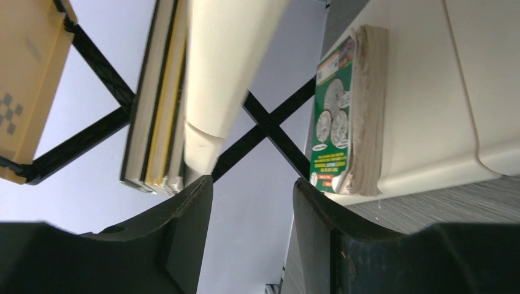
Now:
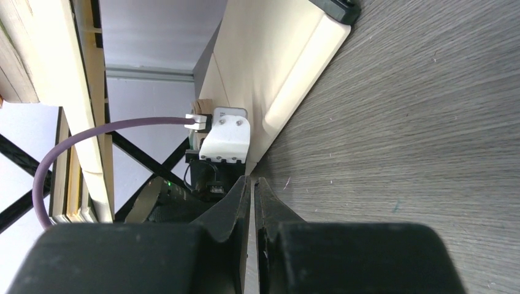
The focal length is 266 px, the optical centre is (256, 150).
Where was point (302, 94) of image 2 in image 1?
out of view
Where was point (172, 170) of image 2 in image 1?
[282, 125]
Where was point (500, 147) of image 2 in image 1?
out of view
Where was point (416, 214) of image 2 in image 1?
out of view
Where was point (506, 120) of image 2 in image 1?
out of view
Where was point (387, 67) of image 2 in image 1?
out of view
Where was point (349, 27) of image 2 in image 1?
out of view
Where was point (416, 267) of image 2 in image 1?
on the gripper
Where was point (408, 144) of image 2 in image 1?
out of view
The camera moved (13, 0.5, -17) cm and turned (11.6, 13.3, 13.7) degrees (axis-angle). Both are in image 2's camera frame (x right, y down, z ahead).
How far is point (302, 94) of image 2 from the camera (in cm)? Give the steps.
Same point in image 1: out of view, so can't triangulate
Depth by eye ≈ 26.5 cm
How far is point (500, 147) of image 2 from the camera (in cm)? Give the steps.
Same point in image 1: out of view, so can't triangulate
Depth by eye ≈ 14.5 cm
